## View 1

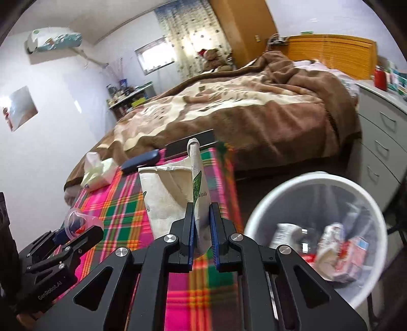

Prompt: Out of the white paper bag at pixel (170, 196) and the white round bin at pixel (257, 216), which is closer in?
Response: the white paper bag

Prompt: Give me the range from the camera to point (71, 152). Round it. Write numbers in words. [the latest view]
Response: one hundred thirty-four centimetres

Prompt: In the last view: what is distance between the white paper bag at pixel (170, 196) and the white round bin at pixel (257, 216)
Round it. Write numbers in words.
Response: fourteen centimetres

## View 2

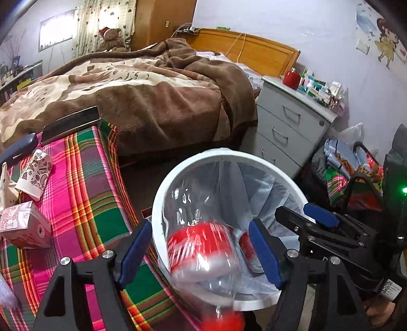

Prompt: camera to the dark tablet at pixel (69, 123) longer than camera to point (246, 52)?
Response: no

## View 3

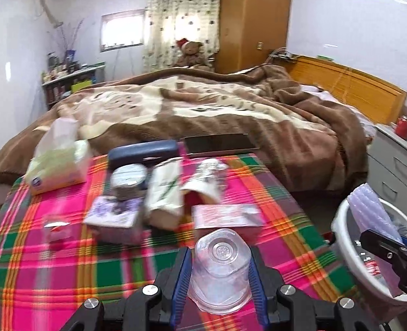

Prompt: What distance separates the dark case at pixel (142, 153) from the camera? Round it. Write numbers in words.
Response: thirty-seven centimetres

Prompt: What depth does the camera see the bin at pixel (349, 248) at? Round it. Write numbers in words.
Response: twenty-one centimetres

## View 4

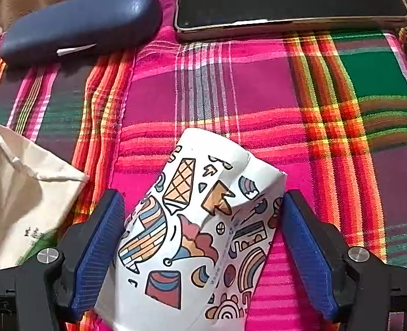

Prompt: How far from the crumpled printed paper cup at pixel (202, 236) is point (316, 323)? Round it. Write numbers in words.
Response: six centimetres

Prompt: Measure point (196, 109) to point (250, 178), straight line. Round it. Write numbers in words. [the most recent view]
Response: six centimetres

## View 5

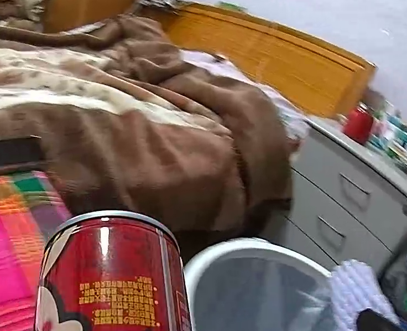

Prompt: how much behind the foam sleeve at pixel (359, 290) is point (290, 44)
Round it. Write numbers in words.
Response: one hundred fifteen centimetres

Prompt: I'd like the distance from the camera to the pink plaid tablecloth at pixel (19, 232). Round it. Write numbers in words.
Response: twenty-eight centimetres

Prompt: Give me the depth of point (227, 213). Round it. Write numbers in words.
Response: eighty-four centimetres

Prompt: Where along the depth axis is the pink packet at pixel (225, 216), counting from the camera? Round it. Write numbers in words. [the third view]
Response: twenty centimetres

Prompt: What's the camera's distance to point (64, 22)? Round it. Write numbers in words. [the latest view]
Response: two hundred centimetres

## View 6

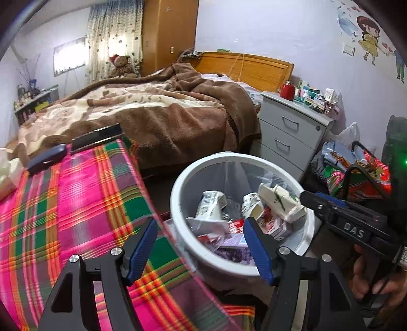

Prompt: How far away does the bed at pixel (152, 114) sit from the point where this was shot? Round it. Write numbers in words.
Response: sixty centimetres

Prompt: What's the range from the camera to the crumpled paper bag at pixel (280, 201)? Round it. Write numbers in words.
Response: twenty-three centimetres

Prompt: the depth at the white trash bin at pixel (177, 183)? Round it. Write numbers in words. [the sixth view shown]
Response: twenty-five centimetres

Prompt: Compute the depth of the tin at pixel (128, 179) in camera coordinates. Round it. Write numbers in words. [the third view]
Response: twenty-five centimetres

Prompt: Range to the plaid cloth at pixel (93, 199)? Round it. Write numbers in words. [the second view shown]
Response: seventeen centimetres

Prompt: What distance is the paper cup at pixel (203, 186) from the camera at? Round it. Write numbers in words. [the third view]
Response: twenty-seven centimetres

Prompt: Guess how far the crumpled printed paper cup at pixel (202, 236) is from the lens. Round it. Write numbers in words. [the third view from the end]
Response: ten centimetres

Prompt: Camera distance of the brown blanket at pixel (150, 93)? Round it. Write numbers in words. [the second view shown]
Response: fifty-five centimetres

